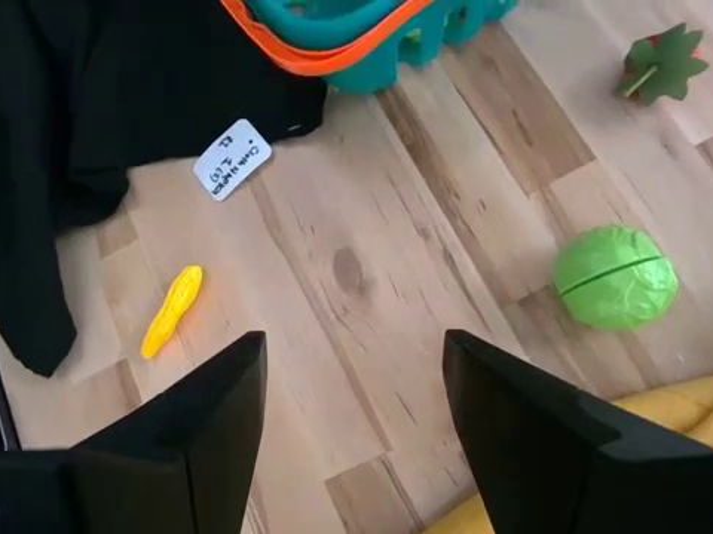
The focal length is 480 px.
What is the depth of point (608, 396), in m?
0.247
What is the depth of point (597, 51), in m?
0.279
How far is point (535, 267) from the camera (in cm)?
26.6
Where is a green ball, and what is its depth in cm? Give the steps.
Location: (615, 278)
Endpoints: (594, 227), (635, 329)
Span in pixels = √((635 − 594)² + (329 − 227)²) = 110 px
Physical span ≈ 5.2 cm
Depth = focal length × physical span ÷ span in pixels = 480 × 5.2 ÷ 110 = 22.7 cm
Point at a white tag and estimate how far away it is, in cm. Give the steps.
Location: (232, 157)
Endpoints: (202, 186), (259, 133)
Span in pixels = √((259 − 202)² + (186 − 133)²) = 78 px
Physical span ≈ 5.2 cm
Depth = focal length × physical span ÷ span in pixels = 480 × 5.2 ÷ 78 = 32.0 cm
